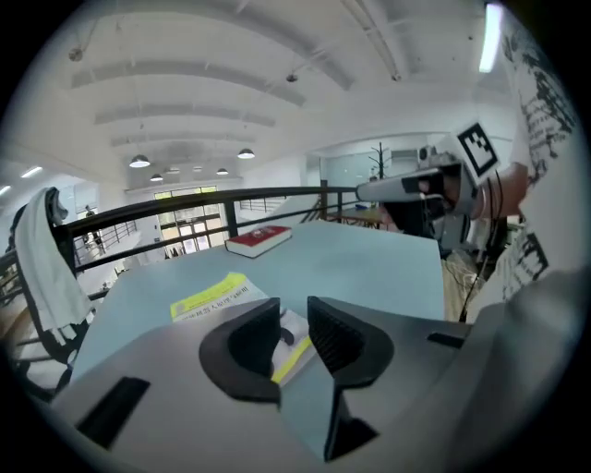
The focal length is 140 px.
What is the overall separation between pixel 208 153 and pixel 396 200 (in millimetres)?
6544

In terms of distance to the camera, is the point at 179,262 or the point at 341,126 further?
the point at 341,126

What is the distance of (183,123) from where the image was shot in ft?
8.765

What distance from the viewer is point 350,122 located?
2.714 meters

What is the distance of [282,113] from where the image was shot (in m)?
3.522

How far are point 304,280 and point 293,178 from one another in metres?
4.608

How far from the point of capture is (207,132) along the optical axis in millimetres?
3519

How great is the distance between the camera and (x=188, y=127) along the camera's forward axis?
296.4cm

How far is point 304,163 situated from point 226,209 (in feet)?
13.374

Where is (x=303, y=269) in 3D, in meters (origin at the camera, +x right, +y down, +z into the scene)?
(0.026, 0.109, 0.405)

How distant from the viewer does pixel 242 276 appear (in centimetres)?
33.2

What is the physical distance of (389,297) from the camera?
257 millimetres

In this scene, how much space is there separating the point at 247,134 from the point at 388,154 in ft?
15.886

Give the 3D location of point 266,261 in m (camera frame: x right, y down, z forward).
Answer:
(-0.095, 0.099, 0.461)

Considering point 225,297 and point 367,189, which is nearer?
point 367,189

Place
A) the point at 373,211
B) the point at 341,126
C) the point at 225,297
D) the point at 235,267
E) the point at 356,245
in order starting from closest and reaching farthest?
the point at 225,297 → the point at 235,267 → the point at 356,245 → the point at 373,211 → the point at 341,126

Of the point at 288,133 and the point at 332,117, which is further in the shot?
the point at 288,133

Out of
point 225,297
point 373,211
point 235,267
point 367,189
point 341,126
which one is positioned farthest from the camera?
point 341,126

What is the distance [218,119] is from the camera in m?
3.097

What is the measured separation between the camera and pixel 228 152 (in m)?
4.998

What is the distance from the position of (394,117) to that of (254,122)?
381.7 cm

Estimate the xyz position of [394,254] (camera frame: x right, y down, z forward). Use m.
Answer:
(0.365, 0.080, 0.443)

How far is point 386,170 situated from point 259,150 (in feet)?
15.345
